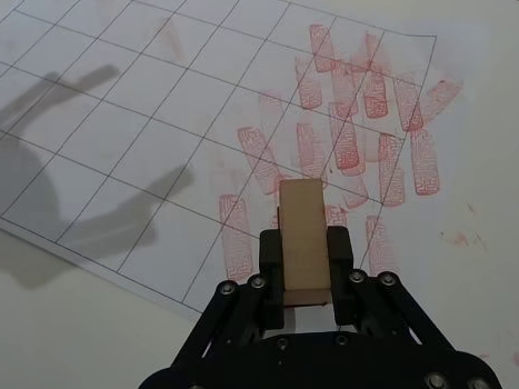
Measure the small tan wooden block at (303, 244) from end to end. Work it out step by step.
Real size ≈ 4.8 cm
Opposite edges: (299, 179), (307, 305)
Size in the image = √((307 - 299)² + (305 - 179)²) = 126 px
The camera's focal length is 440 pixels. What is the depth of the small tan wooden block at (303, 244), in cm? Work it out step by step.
Depth = focal length · real size / size in the image = 440 · 4.8 / 126 = 16.8 cm
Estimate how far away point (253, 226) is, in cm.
20.1
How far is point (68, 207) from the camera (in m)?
0.206
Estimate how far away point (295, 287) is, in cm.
15.5
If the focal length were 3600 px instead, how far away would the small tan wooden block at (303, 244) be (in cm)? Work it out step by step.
Depth = focal length · real size / size in the image = 3600 · 4.8 / 126 = 137.1 cm
